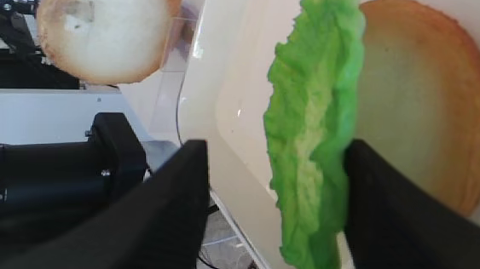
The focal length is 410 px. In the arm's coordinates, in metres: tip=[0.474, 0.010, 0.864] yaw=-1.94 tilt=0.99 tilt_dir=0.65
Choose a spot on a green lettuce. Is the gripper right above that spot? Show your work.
Green lettuce: pixel (309, 119)
Where the gripper would land: (287, 194)
Gap right in the picture ≈ 0.009 m
Gap up in the picture ≈ 0.022 m
Picture right, in the arm's axes = (cos(yaw), sin(yaw)) = (cos(-1.94), sin(-1.94)) = (-0.361, -0.933)
Picture up, in the arm's axes = (-sin(yaw), cos(yaw)) = (0.933, -0.361)
Move = gap right · picture right + gap up · picture up = 0.009 · (-0.361, -0.933) + 0.022 · (0.933, -0.361) = (0.017, -0.016) m
New position = tip + move = (0.474, 0.010) + (0.017, -0.016) = (0.491, -0.006) m
Length of the move = √(0.017² + (-0.016)²) = 0.023 m
Lined up (within 0.02 m)? 0.023 ≥ 0.02, so no
